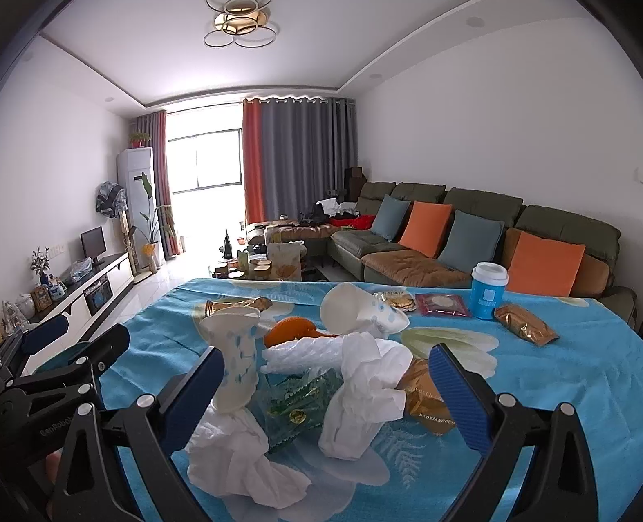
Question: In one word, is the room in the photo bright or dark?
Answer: Bright

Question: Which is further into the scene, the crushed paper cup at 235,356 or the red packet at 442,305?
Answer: The red packet.

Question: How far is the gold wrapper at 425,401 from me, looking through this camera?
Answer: 16 centimeters.

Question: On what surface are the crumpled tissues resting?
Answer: They are resting on a table covered with a blue patterned tablecloth.

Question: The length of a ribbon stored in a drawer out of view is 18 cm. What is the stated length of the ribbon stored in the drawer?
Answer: The stated length of the ribbon is 18 cm.

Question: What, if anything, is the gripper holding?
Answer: Nothing.

